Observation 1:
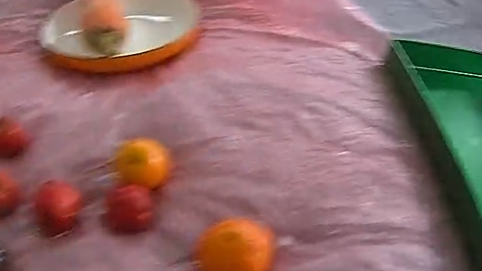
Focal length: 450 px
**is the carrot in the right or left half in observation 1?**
left

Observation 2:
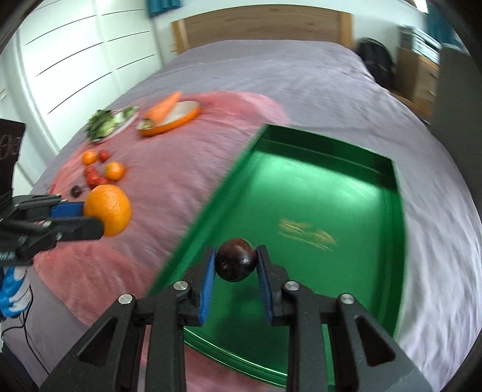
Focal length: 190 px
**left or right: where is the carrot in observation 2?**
left

